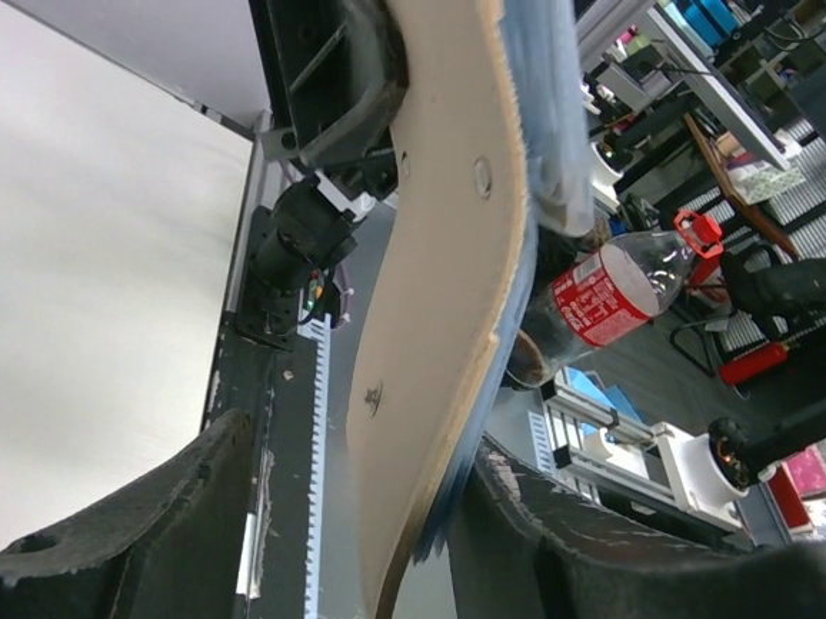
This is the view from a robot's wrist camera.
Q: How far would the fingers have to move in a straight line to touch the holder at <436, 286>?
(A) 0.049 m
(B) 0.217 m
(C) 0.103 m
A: A
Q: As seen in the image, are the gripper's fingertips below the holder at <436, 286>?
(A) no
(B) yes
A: B
